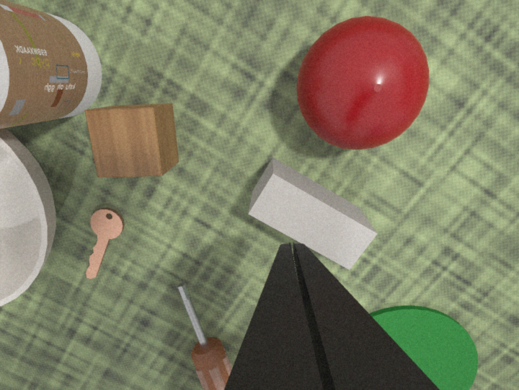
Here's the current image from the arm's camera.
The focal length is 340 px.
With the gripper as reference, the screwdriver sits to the left.
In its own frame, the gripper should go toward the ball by 3 cm right and 6 cm up.
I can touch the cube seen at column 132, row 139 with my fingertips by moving 7 cm left, 4 cm up and 4 cm forward.
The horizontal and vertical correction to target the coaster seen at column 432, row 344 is 10 cm right and 10 cm down.
